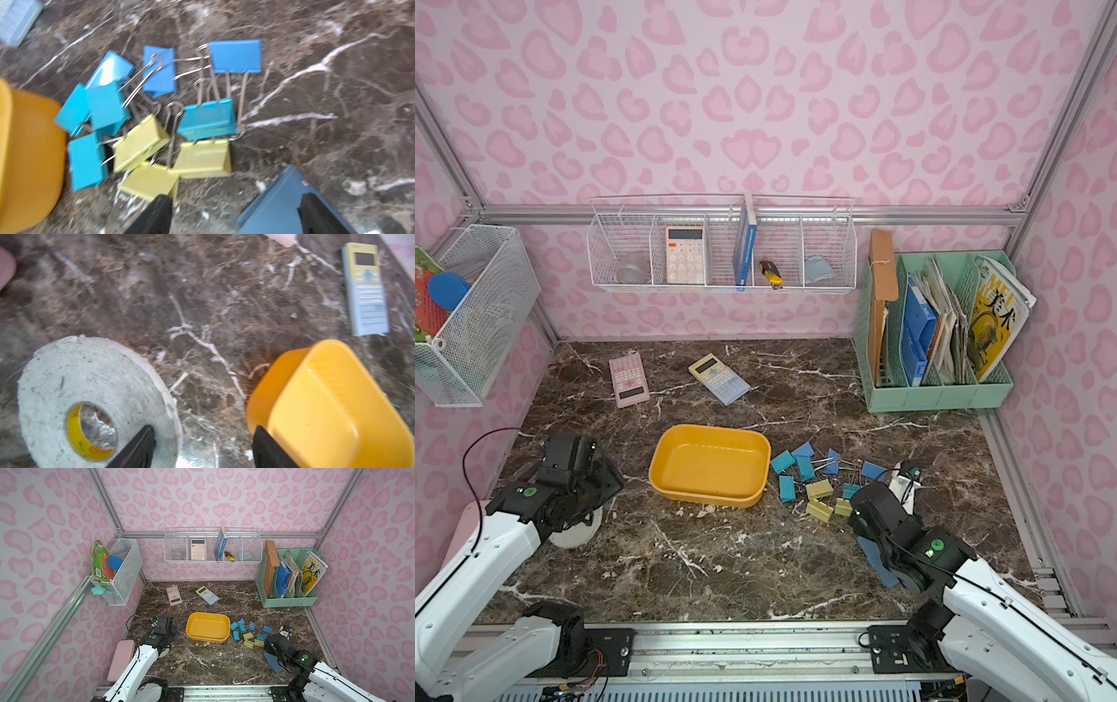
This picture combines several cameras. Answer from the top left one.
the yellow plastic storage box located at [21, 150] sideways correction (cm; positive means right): -22
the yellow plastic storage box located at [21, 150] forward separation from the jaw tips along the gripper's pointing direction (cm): 9
